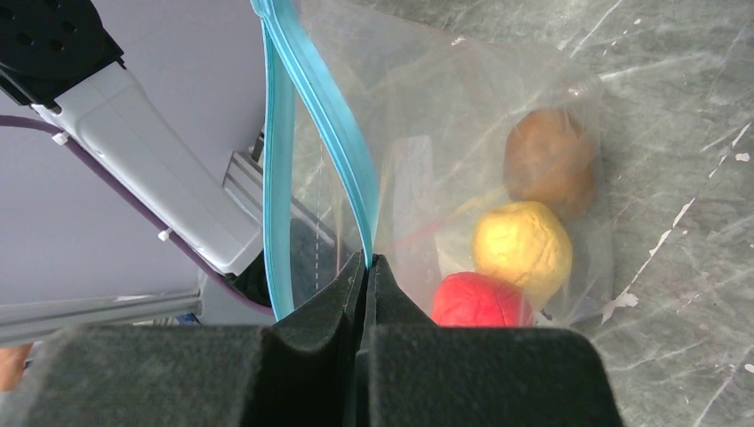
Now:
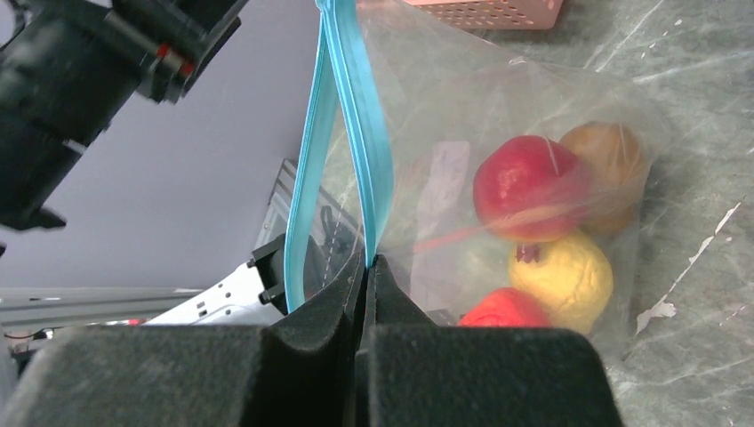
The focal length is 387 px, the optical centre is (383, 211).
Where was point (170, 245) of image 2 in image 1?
[108, 251]
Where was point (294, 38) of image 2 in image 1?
[239, 21]
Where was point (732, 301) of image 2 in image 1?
[687, 289]
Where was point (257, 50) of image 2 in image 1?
[198, 34]
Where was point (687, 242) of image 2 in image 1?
[647, 235]
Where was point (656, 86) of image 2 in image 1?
[618, 84]
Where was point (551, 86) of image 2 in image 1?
[517, 81]
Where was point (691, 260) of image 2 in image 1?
[651, 252]
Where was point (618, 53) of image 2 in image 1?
[581, 50]
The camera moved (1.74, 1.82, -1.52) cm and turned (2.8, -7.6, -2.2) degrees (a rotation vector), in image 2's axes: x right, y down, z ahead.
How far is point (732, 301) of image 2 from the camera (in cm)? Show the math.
Match in image 1: (687, 289)
Lens distortion: small
With the camera's turn undone = (687, 289) rotated by (-2.8, 7.6, 2.2) degrees = (781, 335)
Shift in x = 781 − 732 = 49 px
Pixels from centre = 781 − 383 = 398 px
Depth = (focal length × move right − pixels from centre × move ahead) / shift = (387 × 1.74 − 398 × (-1.52)) / 49 = (673.38 − (-604.96)) / 49 = 1278.34 / 49 = 26.1 cm
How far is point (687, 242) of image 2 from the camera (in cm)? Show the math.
Match in image 1: (647, 235)
Lens distortion: small
With the camera's turn undone = (647, 235) rotated by (-2.8, 7.6, 2.2) degrees = (730, 270)
Shift in x = 730 − 687 = 43 px
Pixels from centre = 730 − 383 = 347 px
Depth = (focal length × move right − pixels from centre × move ahead) / shift = (387 × 1.74 − 347 × (-1.52)) / 43 = (673.38 − (-527.44)) / 43 = 1200.82 / 43 = 27.9 cm
